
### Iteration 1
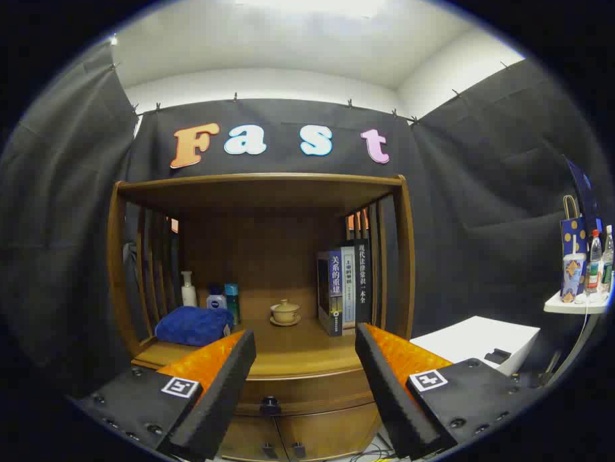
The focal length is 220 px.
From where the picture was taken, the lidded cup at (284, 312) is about 22.7 in away.
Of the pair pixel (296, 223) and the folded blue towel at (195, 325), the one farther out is pixel (296, 223).
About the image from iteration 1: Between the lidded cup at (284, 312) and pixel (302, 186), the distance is 15.8 in.
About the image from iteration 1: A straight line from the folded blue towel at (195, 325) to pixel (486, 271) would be 53.5 in long.

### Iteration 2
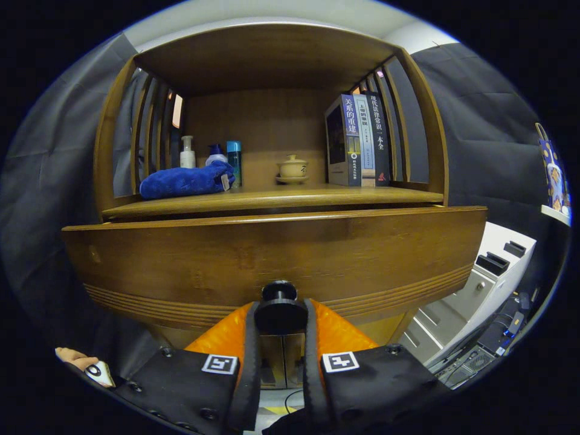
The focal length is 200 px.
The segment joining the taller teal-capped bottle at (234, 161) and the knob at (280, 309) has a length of 19.3 in.
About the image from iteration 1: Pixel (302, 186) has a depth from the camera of 16.0 in.
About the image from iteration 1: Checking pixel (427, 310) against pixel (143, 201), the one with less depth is pixel (143, 201).
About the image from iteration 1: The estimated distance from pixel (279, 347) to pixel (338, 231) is 18.5 in.
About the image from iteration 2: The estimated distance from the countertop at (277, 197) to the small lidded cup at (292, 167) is 11.0 in.
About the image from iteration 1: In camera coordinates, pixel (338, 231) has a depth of 29.5 in.
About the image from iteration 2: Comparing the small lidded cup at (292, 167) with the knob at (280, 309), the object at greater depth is the small lidded cup.
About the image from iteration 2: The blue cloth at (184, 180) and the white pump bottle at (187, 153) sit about 9.6 in from each other.
